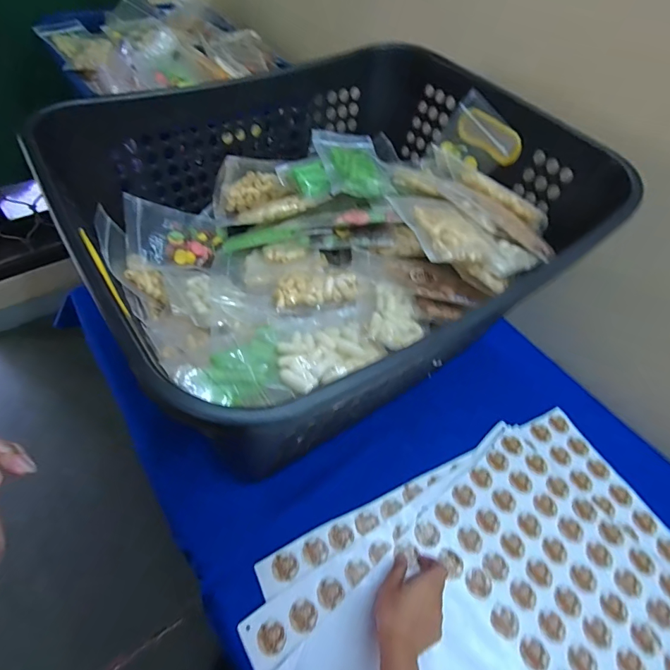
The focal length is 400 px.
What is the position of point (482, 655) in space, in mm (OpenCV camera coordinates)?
(162, 357, 469)

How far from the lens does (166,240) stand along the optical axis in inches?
21.38

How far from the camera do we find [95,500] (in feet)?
4.147

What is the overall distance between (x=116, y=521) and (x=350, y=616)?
1084 mm

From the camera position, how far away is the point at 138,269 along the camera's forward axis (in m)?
0.509

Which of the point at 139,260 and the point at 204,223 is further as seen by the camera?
the point at 204,223

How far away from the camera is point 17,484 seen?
125.0cm

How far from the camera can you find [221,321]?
0.446 m

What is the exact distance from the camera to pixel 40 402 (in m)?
1.386

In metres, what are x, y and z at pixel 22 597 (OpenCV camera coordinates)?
(-0.883, 0.739, 1.079)

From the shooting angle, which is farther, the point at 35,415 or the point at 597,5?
the point at 35,415

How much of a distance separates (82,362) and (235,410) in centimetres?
148.6

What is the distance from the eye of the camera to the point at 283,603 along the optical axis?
18.32 inches

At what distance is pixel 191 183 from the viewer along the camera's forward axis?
559mm

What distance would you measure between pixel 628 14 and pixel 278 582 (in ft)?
2.969

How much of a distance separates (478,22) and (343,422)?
2.624 feet

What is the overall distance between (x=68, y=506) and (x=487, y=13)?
169.6 cm

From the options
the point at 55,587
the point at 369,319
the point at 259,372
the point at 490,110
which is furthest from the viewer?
the point at 55,587

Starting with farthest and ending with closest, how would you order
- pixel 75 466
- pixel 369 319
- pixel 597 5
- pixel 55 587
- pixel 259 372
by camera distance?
1. pixel 75 466
2. pixel 55 587
3. pixel 597 5
4. pixel 369 319
5. pixel 259 372

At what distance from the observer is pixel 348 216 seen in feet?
1.754

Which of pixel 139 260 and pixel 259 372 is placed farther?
pixel 139 260

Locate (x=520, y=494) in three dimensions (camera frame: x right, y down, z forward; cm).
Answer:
(25.4, 22.0, 58.2)

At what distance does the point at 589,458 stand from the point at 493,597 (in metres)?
0.265
